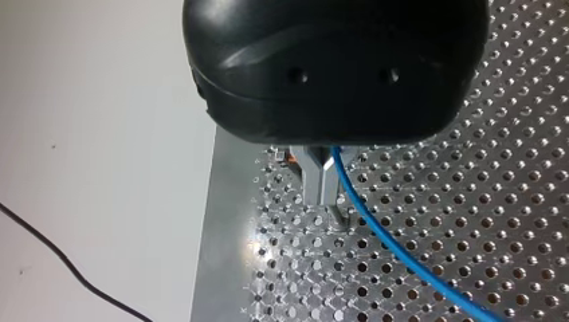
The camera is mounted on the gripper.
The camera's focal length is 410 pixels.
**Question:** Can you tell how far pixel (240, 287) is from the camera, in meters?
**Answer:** Approximately 0.371 m

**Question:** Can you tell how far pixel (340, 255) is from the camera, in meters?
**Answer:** Approximately 0.361 m

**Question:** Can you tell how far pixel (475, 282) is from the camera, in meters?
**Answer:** Approximately 0.331 m

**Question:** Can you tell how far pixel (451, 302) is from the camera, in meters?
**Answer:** Approximately 0.329 m

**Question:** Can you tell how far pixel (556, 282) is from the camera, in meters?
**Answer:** Approximately 0.318 m

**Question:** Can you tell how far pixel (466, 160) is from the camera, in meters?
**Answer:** Approximately 0.363 m

